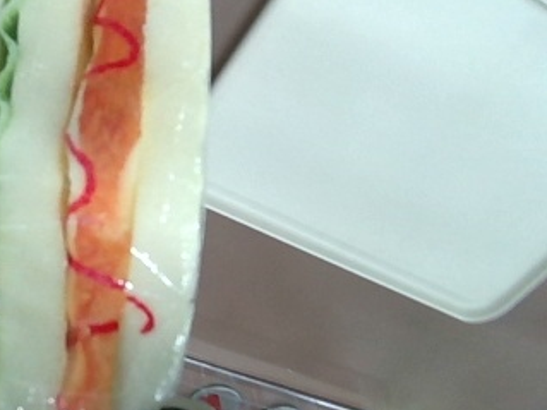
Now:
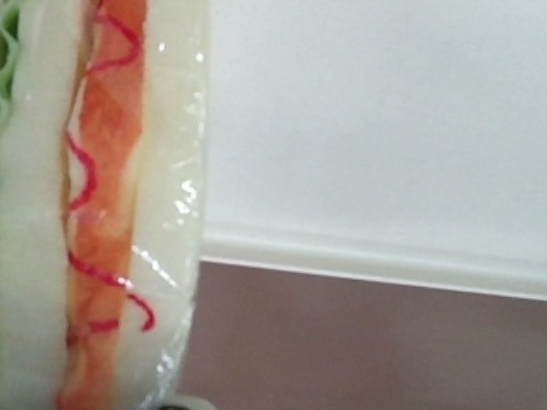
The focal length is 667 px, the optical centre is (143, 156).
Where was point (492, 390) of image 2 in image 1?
[374, 361]
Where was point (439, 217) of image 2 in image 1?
[390, 239]
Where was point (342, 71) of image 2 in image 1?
[375, 140]
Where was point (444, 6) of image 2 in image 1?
[439, 121]
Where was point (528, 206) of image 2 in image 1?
[437, 246]
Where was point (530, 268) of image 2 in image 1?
[424, 284]
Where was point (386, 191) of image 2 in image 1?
[368, 216]
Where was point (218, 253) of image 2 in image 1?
[262, 228]
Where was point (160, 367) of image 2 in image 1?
moved
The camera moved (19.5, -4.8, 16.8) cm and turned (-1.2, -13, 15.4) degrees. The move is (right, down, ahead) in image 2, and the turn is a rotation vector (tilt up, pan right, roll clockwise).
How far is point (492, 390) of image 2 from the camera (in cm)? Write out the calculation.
In image 1: (374, 361)
Lens distortion: small
With the camera's turn undone = (374, 361) rotated by (1.2, 13, -15.4) degrees = (611, 272)
Parallax in x = 611 − 492 = 119 px
Pixels from centre = 611 − 143 = 468 px
Depth = (focal length × move right − pixels from centre × move ahead) ÷ parallax = (667 × 19.5 − 468 × 16.8) ÷ 119 = (13006.5 − 7862.4) ÷ 119 = 5144.1 ÷ 119 = 43.2 cm
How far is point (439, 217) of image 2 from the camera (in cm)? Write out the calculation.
In image 1: (390, 239)
Lens distortion: small
With the camera's turn undone = (390, 239) rotated by (1.2, 13, -15.4) degrees = (593, 136)
Parallax in x = 593 − 439 = 154 px
Pixels from centre = 593 − 143 = 450 px
Depth = (focal length × move right − pixels from centre × move ahead) ÷ parallax = (667 × 19.5 − 450 × 16.8) ÷ 154 = (13006.5 − 7560) ÷ 154 = 5446.5 ÷ 154 = 35.4 cm
